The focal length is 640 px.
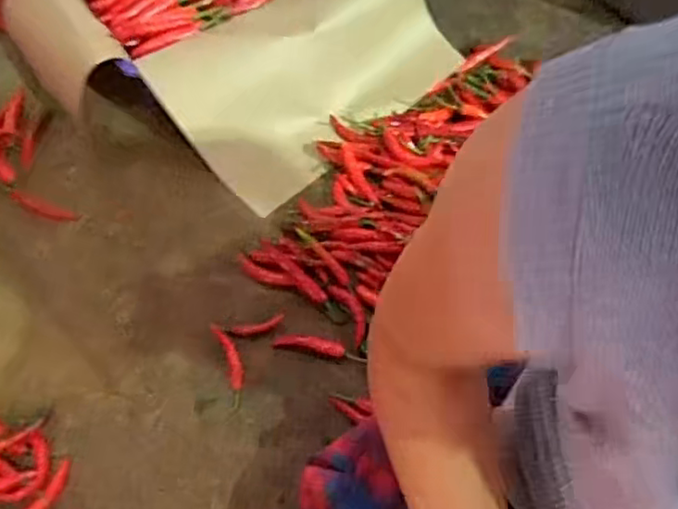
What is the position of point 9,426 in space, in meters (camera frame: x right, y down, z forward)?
(-0.407, 0.212, 0.804)

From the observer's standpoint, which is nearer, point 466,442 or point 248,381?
point 466,442

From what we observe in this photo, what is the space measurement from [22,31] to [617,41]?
106.2 cm

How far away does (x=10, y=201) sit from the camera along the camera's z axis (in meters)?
0.976

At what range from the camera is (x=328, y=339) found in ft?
2.810

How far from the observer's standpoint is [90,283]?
0.929 meters

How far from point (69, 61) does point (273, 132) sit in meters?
0.330

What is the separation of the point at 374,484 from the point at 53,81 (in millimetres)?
893

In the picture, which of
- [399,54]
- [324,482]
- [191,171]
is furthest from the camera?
[399,54]

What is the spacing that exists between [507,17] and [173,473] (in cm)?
98.8

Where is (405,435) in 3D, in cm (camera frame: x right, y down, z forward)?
(4.1, 11.3, 40.2)

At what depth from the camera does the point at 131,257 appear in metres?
0.948

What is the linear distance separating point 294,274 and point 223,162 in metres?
0.238

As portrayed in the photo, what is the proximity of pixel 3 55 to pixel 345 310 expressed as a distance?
2.707 ft

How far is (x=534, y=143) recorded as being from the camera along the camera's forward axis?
20.2cm

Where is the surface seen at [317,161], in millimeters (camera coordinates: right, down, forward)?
(-35, -149, 1030)

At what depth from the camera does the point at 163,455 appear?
2.530ft

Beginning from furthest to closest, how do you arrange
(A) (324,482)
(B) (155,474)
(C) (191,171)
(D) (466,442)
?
(C) (191,171) → (B) (155,474) → (A) (324,482) → (D) (466,442)

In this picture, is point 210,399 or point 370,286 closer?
point 210,399

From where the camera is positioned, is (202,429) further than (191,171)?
No

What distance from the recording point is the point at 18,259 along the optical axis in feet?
3.114

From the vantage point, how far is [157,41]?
1.012m

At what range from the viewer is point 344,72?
3.889 feet
